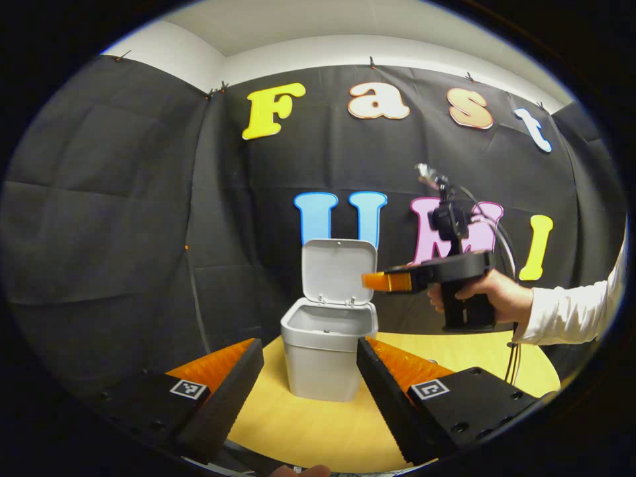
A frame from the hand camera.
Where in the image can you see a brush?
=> This photo doesn't show any brush.
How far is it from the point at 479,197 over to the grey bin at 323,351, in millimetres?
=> 744 millimeters
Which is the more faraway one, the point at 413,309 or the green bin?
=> The camera can't see the green bin from here.
